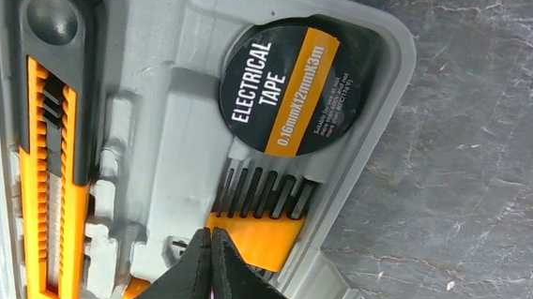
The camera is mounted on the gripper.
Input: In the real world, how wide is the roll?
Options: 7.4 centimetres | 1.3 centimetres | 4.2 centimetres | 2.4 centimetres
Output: 4.2 centimetres
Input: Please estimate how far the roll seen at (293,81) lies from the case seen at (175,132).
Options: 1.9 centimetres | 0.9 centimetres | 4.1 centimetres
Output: 4.1 centimetres
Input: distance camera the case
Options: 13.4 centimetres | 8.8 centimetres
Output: 13.4 centimetres
